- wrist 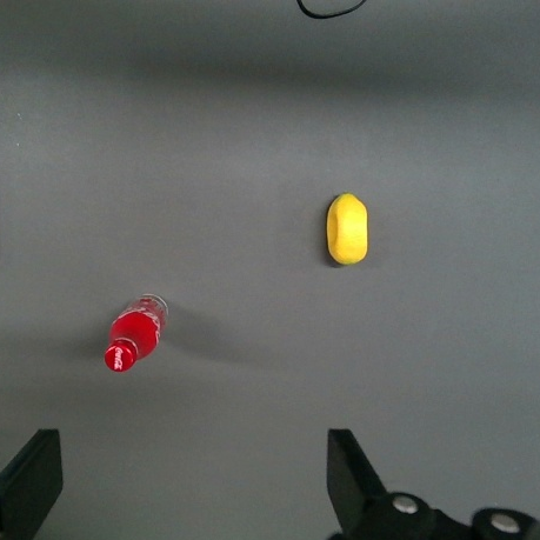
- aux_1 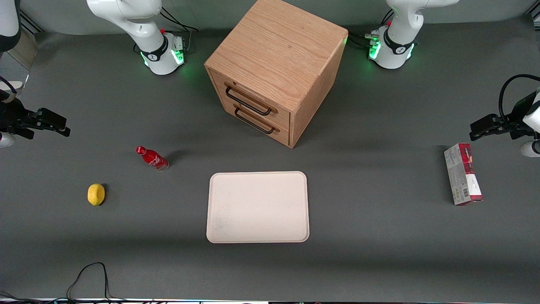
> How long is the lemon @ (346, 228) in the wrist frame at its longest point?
8.6 cm
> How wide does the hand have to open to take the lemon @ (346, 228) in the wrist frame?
5.3 cm
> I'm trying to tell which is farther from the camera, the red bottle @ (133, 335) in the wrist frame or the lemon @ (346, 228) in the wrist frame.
The lemon
